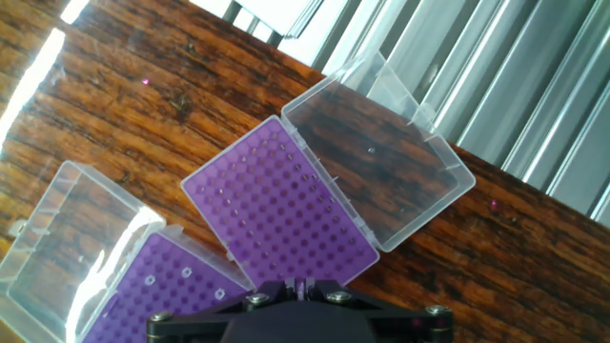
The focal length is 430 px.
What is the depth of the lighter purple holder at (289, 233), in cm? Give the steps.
Real size ≈ 8.0 cm
Edge pixels: (231, 256), (326, 186)
Size in pixels = √((326 - 231)² + (256 - 186)²) = 118 px
Depth = focal length × real size / size in pixels = 430 × 8.0 / 118 = 29.2 cm
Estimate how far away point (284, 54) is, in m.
0.337
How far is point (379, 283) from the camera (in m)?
0.333
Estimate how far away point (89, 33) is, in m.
0.342
